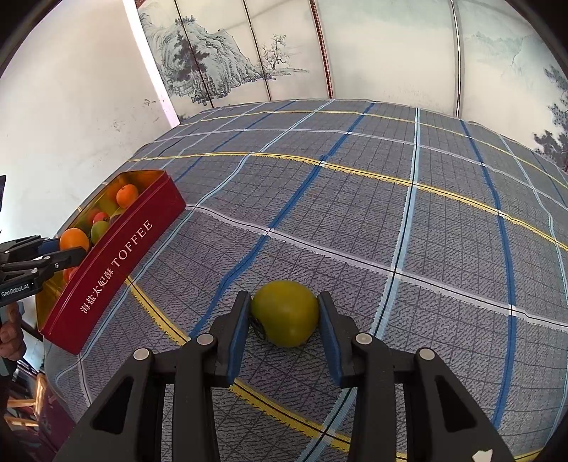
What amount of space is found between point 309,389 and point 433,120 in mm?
461

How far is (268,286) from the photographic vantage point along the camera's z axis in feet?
0.37

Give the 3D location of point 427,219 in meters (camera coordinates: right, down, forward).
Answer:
(0.122, -0.019, 0.155)

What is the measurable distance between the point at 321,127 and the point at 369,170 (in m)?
0.16

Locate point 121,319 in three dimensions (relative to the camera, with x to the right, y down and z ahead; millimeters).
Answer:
(-146, 70, 149)

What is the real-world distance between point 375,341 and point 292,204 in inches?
5.94

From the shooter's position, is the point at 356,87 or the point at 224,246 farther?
the point at 356,87

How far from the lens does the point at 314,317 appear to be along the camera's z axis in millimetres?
101

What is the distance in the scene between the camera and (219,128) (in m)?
0.45

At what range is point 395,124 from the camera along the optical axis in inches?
11.59

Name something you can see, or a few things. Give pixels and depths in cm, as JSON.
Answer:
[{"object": "cloth", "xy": [443, 231], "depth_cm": 14.3}, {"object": "green fruit", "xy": [285, 312], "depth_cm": 9.7}]

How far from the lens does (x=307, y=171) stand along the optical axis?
232 millimetres

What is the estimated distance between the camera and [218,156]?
31.6cm

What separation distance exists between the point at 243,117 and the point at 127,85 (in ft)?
5.23

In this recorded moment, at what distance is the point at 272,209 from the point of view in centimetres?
19.9

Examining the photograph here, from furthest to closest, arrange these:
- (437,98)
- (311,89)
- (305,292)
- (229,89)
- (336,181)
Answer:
(229,89)
(311,89)
(437,98)
(336,181)
(305,292)

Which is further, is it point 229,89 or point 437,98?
point 229,89

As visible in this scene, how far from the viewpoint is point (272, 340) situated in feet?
0.35
